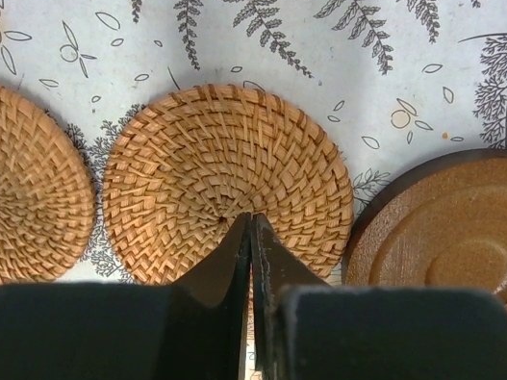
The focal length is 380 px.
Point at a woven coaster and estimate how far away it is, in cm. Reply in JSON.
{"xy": [213, 153], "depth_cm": 14.9}
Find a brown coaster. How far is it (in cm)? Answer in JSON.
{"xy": [468, 218], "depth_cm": 14.8}
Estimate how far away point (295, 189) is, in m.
0.153
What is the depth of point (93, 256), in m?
0.175
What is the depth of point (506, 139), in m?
0.147
